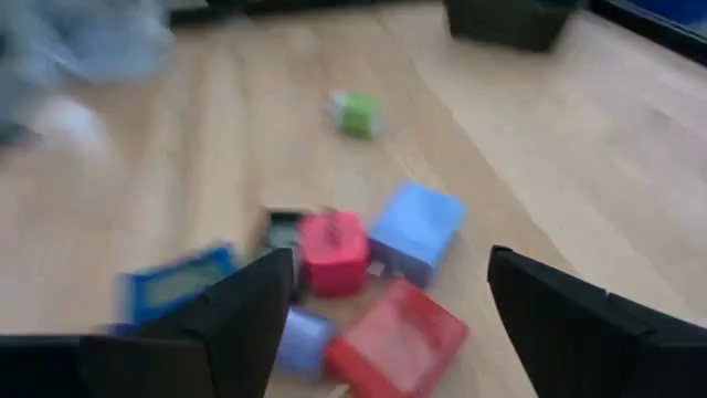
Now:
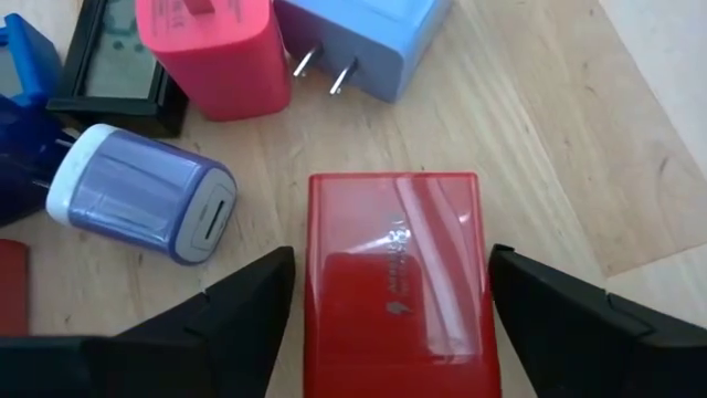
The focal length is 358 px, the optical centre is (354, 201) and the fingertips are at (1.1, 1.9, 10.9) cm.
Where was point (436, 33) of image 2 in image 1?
[449, 251]
